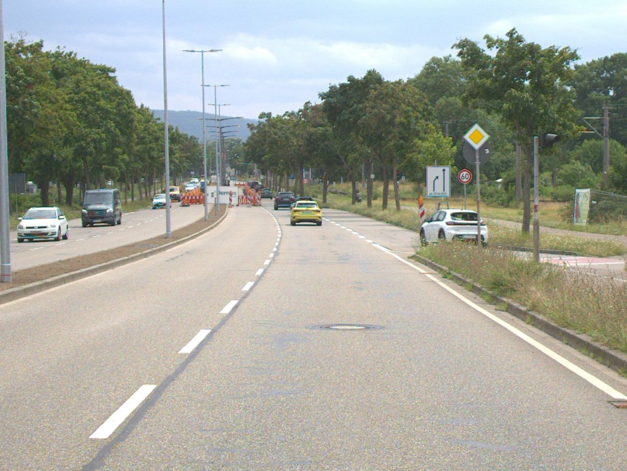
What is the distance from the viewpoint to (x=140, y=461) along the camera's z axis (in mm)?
9529

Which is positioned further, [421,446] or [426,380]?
[426,380]

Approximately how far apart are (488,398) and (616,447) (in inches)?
100

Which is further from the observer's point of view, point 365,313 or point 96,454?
point 365,313

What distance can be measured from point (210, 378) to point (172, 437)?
345 centimetres

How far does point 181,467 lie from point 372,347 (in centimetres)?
799

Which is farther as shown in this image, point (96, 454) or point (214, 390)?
point (214, 390)

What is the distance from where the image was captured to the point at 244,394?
1270cm

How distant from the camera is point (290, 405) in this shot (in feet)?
39.4

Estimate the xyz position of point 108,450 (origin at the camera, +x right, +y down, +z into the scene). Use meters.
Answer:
(-1.27, 1.33, 9.87)

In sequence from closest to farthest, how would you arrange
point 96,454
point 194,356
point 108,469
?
point 108,469, point 96,454, point 194,356

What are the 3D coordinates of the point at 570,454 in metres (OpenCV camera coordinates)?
(1.60, 1.35, 9.81)

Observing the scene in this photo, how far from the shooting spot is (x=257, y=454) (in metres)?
9.71

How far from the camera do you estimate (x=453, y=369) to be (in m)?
14.6

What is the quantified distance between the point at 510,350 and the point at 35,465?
27.5 feet

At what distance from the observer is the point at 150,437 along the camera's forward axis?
10.5 m

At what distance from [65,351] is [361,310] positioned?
7274 mm

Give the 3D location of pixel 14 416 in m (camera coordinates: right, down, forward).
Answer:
(-2.14, 1.29, 11.40)

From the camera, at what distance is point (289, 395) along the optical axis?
1272 cm

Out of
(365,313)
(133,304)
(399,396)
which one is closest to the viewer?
(399,396)

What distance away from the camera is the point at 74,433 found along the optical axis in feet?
34.7

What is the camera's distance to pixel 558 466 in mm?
9327

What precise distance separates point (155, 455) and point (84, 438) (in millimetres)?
866
